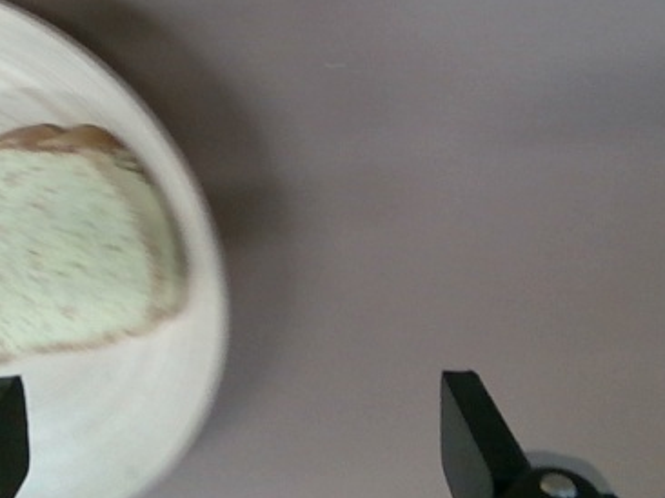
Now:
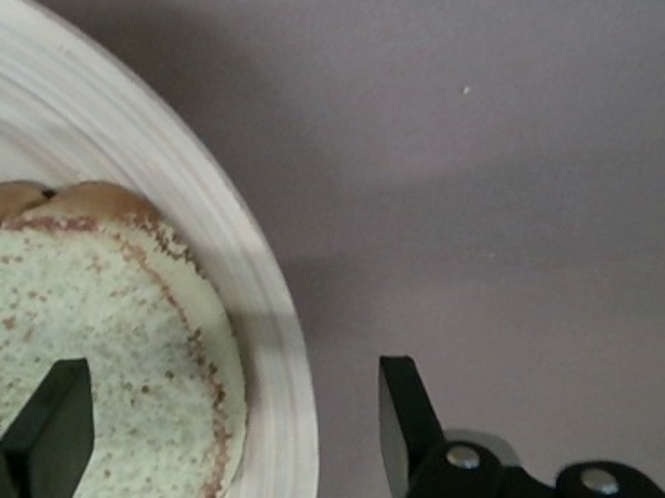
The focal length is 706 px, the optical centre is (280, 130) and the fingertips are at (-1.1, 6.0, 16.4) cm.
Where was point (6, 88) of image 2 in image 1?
[31, 69]
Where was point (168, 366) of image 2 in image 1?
[124, 233]
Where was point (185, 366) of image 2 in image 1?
[133, 234]
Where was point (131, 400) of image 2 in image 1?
[107, 254]
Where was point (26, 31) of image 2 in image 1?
[37, 38]
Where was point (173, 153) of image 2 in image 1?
[127, 109]
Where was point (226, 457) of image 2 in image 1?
[161, 290]
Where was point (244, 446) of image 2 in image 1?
[180, 289]
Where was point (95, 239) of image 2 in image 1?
[79, 157]
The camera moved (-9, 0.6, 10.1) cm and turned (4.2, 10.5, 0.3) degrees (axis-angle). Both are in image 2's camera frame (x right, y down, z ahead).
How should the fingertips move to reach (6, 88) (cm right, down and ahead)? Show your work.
In image 1: (31, 69)
Lens distortion: small
With the camera's turn undone = (31, 69) rotated by (-4.2, -10.5, -0.3) degrees = (-125, 120)
Parallax in x = -125 - 6 = -131 px
Pixels from centre = -125 - 280 = -405 px
Depth = (focal length * move right - pixels from centre * move ahead) / parallax = (706 * (-9) - (-405) * 10.1) / (-131) = (-6354 - (-4090.5)) / (-131) = -2263.5 / (-131) = 17.3 cm
Right of the camera = (x - centre x) * depth / focal length = (6 - 280) * 17.3 / 706 = -6.7 cm
Down from the camera = (y - centre y) * depth / focal length = (88 - 130) * 17.3 / 706 = -1.0 cm
Offset = (right, down, depth) - fingertips = (-6.7, -1.0, 17.3) - (-1.1, 6.0, 16.4) = (-5.6, -7.0, 0.9) cm
If I closed now, would that point be between the fingertips? no
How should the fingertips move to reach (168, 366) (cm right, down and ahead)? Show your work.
In image 1: (124, 233)
Lens distortion: small
With the camera's turn undone = (124, 233) rotated by (-4.2, -10.5, -0.3) degrees = (-22, 296)
Parallax in x = -22 - 168 = -190 px
Pixels from centre = -22 - 280 = -302 px
Depth = (focal length * move right - pixels from centre * move ahead) / parallax = (706 * (-9) - (-302) * 10.1) / (-190) = (-6354 - (-3050.2)) / (-190) = -3303.8 / (-190) = 17.4 cm
Right of the camera = (x - centre x) * depth / focal length = (168 - 280) * 17.4 / 706 = -2.8 cm
Down from the camera = (y - centre y) * depth / focal length = (366 - 130) * 17.4 / 706 = 5.8 cm
Offset = (right, down, depth) - fingertips = (-2.8, 5.8, 17.4) - (-1.1, 6.0, 16.4) = (-1.7, -0.2, 1.0) cm
If I closed now, would that point be between the fingertips? maybe
